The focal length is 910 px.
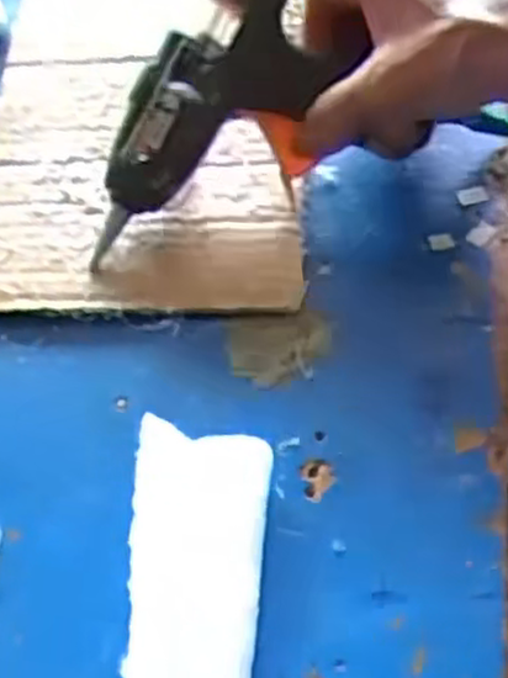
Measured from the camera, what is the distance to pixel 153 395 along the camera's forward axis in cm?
35.4

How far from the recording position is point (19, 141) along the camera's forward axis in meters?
0.437

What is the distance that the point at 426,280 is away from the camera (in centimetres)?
37.3

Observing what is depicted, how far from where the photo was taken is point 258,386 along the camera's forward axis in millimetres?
353

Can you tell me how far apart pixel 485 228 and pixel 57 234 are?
0.183 metres

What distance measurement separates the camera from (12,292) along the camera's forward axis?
15.17 inches

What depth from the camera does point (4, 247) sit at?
399 mm

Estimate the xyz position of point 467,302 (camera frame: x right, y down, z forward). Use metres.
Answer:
(0.086, -0.015, 0.363)

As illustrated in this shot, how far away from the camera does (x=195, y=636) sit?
277 millimetres

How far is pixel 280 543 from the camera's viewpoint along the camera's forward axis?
12.37 inches

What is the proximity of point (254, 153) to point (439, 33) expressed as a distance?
10.7cm

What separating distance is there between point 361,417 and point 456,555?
2.48 inches

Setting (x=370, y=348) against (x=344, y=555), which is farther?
(x=370, y=348)

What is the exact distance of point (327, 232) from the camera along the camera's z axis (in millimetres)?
392

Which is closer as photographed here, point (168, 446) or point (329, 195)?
point (168, 446)

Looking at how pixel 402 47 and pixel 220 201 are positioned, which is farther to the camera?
pixel 220 201

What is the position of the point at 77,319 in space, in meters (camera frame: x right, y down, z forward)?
(-0.072, -0.007, 0.377)

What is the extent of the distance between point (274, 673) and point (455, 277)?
17.5 cm

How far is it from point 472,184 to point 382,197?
4.0 cm

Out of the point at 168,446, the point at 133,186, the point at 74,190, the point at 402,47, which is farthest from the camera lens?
the point at 74,190

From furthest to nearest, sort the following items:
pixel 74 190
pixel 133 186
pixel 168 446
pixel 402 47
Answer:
pixel 74 190 > pixel 133 186 > pixel 402 47 > pixel 168 446

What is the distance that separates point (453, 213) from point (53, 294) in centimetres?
17.2

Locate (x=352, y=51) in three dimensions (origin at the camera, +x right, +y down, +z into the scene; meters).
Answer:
(0.039, -0.113, 0.368)
